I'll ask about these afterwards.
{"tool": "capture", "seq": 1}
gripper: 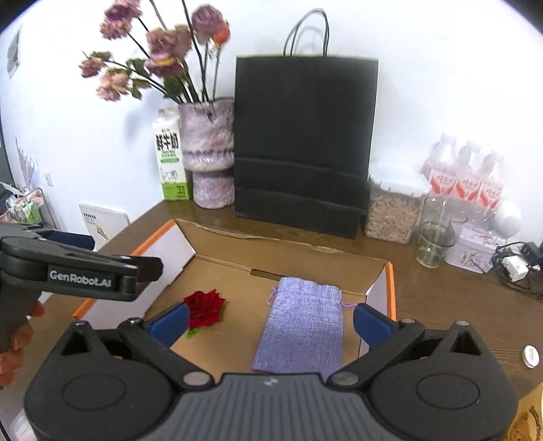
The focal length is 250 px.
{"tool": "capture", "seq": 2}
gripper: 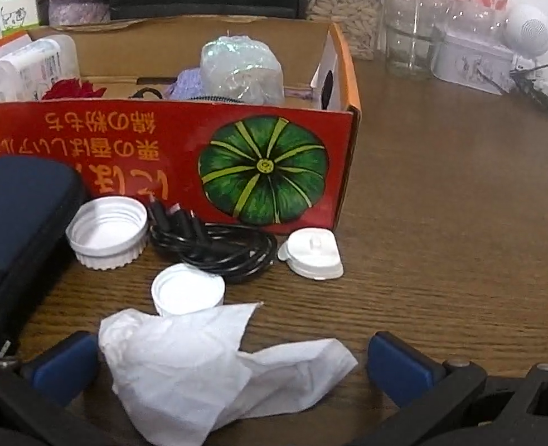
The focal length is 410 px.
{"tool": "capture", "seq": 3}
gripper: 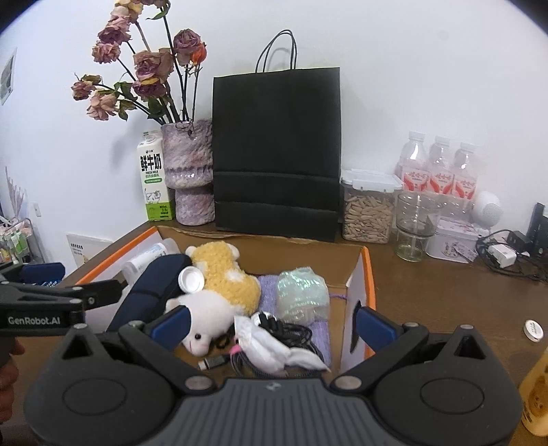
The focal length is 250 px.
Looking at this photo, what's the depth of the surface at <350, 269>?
336 millimeters
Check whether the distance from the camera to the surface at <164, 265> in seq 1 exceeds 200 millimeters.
yep
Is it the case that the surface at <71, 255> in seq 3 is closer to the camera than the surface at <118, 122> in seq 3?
nope
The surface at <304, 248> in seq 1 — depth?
333 millimeters
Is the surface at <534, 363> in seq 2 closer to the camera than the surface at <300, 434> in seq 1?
nope
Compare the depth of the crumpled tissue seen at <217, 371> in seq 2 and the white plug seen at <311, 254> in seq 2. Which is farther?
the white plug
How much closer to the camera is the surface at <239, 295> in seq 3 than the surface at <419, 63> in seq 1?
58 millimeters
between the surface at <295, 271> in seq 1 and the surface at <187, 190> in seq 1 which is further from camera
the surface at <187, 190> in seq 1
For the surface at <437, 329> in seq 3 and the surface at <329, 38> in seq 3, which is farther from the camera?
the surface at <329, 38> in seq 3
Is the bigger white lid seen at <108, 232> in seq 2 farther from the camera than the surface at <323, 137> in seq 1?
nope
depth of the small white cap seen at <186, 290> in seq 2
166 millimeters
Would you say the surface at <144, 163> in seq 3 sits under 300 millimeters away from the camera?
nope
